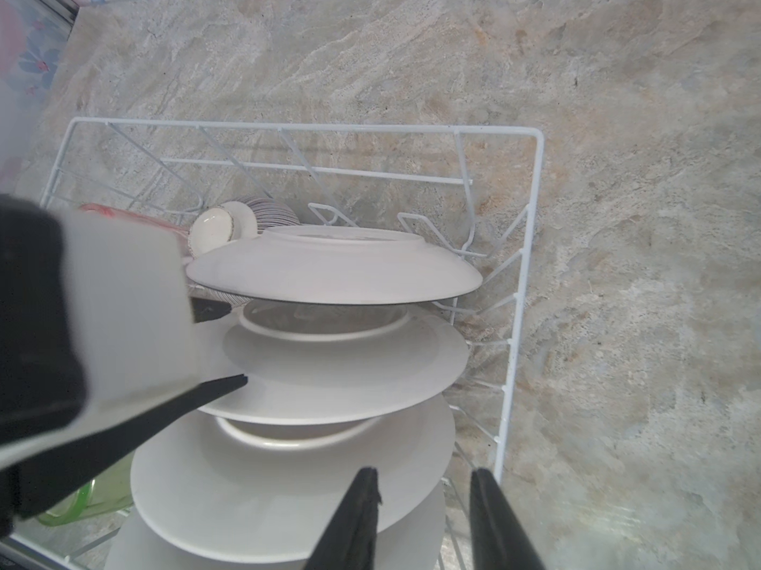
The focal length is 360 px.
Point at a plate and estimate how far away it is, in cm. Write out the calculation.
Pixel: (238, 502)
Opposite edges: (132, 493), (441, 474)
Size in the image = sqrt((441 - 132)^2 + (493 - 474)^2) = 310 px
Real size: about 15.8 cm
Depth = focal length * real size / size in the image = 360 * 15.8 / 310 = 18.3 cm
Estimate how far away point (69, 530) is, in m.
0.394
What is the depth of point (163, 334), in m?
0.063
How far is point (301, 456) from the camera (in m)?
0.193
